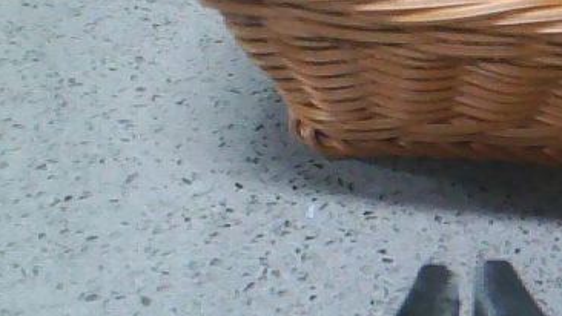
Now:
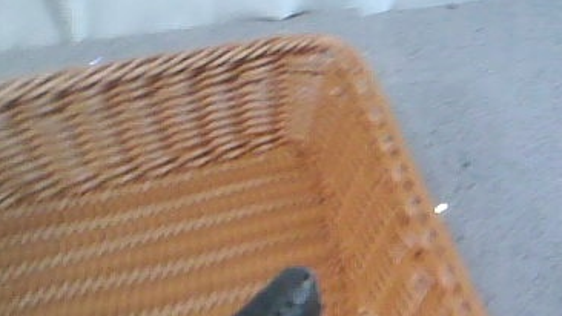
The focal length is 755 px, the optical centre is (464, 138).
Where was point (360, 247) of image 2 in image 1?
out of view
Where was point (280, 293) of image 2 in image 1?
on the gripper
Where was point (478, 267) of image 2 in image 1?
out of view
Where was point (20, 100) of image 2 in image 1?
out of view
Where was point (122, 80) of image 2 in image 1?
out of view
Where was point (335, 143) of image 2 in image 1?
out of view
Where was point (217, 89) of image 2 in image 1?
out of view
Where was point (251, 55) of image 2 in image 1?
out of view
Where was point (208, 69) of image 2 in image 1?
out of view
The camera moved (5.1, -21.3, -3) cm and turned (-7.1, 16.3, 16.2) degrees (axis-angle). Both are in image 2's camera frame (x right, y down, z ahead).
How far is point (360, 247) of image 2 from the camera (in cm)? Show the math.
Match in image 1: out of view, so can't triangulate
Depth: about 36.8 cm
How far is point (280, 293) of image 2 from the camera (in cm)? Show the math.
Match in image 1: it moves with the camera, so can't triangulate
Depth: about 9.9 cm
